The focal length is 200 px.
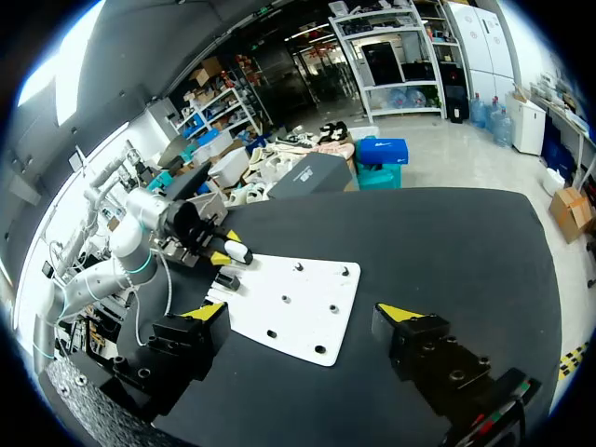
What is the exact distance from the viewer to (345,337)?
0.231 meters

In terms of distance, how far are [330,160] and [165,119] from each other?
5202mm

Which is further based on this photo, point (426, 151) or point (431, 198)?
point (426, 151)

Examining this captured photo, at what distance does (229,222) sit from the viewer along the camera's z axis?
55.6cm

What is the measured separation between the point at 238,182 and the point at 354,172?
3.828 feet

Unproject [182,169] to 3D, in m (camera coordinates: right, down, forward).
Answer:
(-2.237, -1.211, 3.029)

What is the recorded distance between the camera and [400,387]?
0.157 m

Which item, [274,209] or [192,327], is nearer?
[192,327]

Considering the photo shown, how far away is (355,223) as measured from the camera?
35.8cm

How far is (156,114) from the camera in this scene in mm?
3234

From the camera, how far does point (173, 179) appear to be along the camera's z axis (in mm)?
1818

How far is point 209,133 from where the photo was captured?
2318 mm

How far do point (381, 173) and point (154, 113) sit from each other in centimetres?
536.7

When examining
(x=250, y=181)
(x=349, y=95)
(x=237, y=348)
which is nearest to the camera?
(x=237, y=348)

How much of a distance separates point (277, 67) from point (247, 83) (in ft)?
4.338

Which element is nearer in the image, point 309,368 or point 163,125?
point 309,368

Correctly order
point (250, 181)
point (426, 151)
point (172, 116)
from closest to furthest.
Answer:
point (250, 181), point (426, 151), point (172, 116)

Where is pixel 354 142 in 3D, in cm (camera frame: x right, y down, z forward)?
(36.7, -64.0, 124.4)

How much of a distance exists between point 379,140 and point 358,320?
1.308m

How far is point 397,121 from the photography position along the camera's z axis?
7.398 ft

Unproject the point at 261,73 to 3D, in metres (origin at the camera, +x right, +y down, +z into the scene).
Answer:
(-0.793, -3.124, 2.807)

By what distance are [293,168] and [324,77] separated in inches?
150.48

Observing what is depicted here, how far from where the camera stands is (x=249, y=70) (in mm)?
2580
